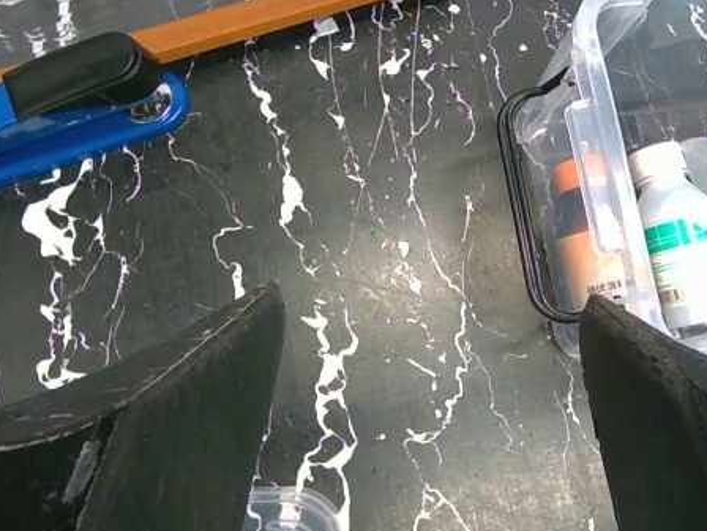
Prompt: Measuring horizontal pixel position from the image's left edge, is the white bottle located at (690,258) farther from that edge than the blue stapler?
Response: yes

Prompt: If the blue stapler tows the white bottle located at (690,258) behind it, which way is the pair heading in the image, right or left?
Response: left

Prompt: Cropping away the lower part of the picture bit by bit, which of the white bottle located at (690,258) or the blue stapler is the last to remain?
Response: the blue stapler

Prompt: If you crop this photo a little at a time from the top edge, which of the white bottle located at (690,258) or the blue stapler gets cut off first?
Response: the blue stapler

